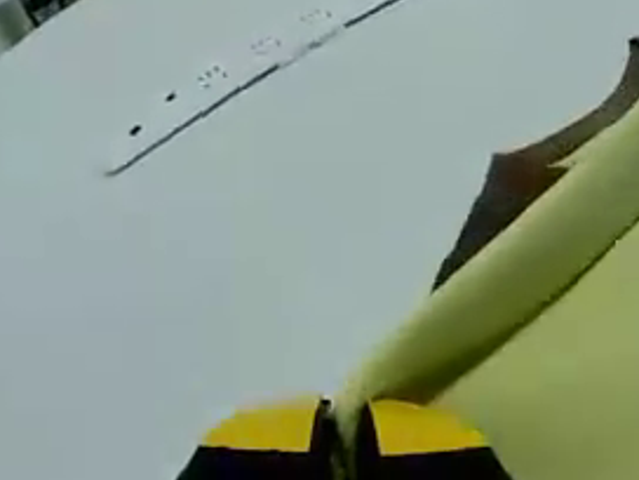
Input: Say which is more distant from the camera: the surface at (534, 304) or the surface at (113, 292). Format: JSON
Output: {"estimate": "surface at (113, 292)"}
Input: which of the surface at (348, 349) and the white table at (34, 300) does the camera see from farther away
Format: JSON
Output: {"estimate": "white table at (34, 300)"}
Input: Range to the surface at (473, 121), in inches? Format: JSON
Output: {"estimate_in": 8.2}
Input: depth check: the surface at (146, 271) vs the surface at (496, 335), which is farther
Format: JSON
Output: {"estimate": "surface at (146, 271)"}
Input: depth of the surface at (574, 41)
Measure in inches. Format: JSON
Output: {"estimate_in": 8.7}
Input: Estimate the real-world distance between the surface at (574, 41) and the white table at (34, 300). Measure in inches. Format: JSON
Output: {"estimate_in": 12.4}
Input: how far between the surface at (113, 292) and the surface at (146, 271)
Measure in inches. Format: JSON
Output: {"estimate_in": 0.8}
